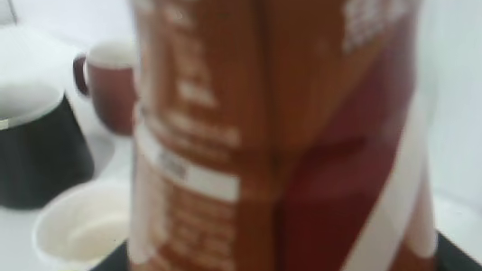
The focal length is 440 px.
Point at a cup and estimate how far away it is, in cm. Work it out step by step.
Position in the image: (109, 62)
Edge pixels: (105, 42), (105, 125)
Apparent size = 125 - 42 = 83 px
True size ~ 10.4 cm
Depth = focal length * true size / apparent size = 440 * 10.4 / 83 = 55.1 cm
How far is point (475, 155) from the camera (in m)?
0.449
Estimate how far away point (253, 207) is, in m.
0.061
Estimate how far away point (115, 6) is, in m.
0.660
